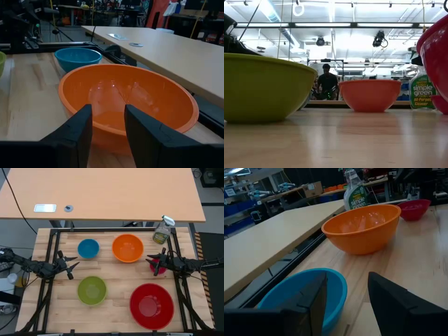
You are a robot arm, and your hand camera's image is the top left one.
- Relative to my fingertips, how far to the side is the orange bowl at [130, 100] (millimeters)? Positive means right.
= 71
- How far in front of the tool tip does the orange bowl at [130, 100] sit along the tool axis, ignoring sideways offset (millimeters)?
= 200
